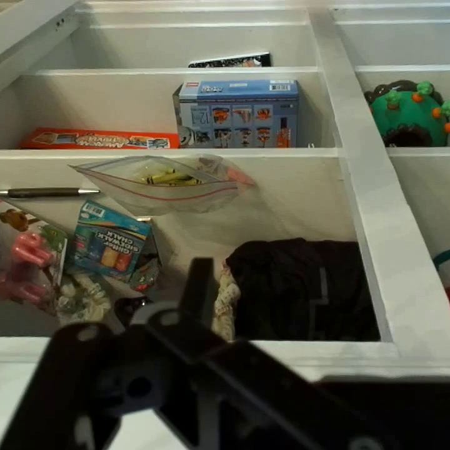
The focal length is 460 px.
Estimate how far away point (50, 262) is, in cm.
61.3
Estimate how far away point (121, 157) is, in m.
0.549
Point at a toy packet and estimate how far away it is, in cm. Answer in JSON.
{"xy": [18, 244], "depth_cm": 59.0}
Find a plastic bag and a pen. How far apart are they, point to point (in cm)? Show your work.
Plastic bag: at (160, 185), depth ≈ 55.6 cm
Pen: at (24, 192), depth ≈ 57.6 cm
Difference across the image ≈ 17.5 cm
Depth difference = 57.6 − 55.6 = 2.0 cm
Straight-line distance = √(difference across the image² + depth difference²) = √(17.5² + 2.0²) = 17.6 cm
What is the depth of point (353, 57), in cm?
105.5
